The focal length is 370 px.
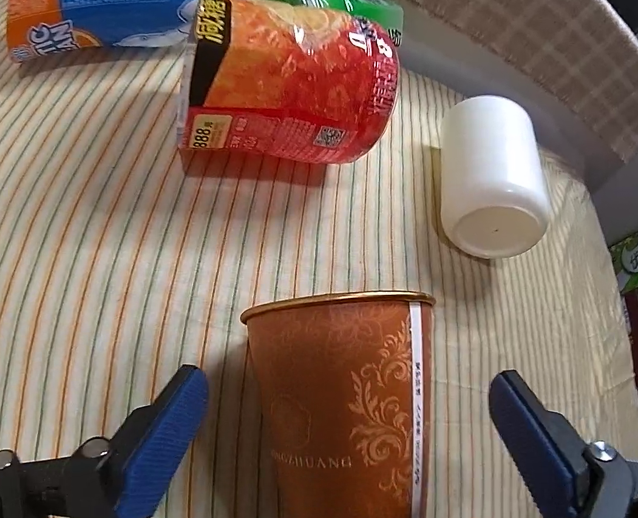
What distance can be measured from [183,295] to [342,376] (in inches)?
3.26

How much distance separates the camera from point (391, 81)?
0.503ft

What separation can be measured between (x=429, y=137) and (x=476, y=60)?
125 mm

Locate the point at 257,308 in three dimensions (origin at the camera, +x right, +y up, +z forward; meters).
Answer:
(-0.019, -0.016, 0.117)

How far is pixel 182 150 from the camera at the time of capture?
18.0 cm

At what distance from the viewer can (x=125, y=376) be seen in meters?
0.13

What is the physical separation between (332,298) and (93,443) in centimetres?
7.4

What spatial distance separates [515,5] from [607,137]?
0.789 feet

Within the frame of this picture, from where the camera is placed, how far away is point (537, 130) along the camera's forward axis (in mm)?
381

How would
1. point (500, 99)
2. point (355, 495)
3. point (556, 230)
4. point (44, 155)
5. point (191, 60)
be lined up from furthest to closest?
point (556, 230), point (500, 99), point (44, 155), point (191, 60), point (355, 495)

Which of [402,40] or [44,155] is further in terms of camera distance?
[402,40]

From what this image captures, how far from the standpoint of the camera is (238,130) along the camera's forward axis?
0.15 m

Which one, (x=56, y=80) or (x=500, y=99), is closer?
(x=56, y=80)

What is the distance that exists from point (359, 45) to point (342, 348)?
0.414 feet

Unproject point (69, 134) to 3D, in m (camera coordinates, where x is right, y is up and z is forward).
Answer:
(-0.129, 0.064, 0.154)

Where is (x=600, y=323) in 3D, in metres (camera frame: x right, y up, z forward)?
(0.271, -0.061, 0.283)

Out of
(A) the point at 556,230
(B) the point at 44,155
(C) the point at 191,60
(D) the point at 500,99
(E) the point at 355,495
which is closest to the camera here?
(E) the point at 355,495

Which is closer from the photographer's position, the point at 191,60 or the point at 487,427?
the point at 191,60

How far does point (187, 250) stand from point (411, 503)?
134 millimetres

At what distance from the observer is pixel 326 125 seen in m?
0.15

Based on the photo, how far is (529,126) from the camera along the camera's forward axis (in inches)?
8.58

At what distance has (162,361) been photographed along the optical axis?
13.6cm

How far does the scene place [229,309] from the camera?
15.7 cm
